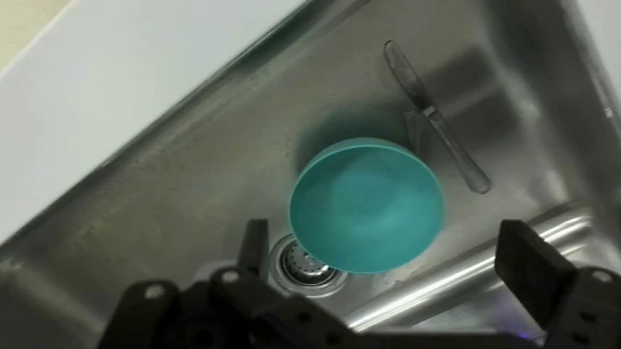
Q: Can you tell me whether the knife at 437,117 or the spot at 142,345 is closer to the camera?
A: the spot at 142,345
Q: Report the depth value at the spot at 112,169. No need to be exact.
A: 51 cm
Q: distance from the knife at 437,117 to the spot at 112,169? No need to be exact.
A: 39 cm
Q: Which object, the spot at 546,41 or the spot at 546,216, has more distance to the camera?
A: the spot at 546,216
